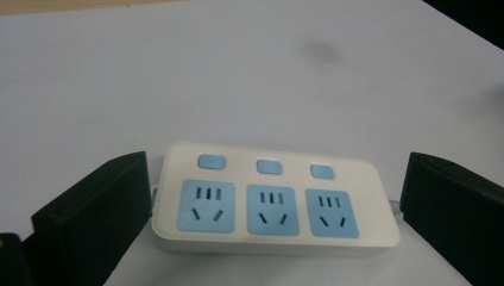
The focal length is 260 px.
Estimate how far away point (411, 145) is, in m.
0.279
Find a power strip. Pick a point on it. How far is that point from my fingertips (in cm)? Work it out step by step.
Where the fingertips would meet: at (274, 160), depth: about 11.4 cm
Power strip: at (270, 206), depth: about 17.4 cm
Ahead = object depth - fingertip depth = 17.4 - 11.4 = 6.0 cm
Right of the fingertips: about 0.3 cm
Down from the fingertips: about 3.5 cm
Total distance = sqrt(ahead^2 + right^2 + down^2) = sqrt(6.0^2 + 0.3^2 + 3.5^2) = 7.0 cm
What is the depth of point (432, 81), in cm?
36.6
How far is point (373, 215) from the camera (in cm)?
18.5
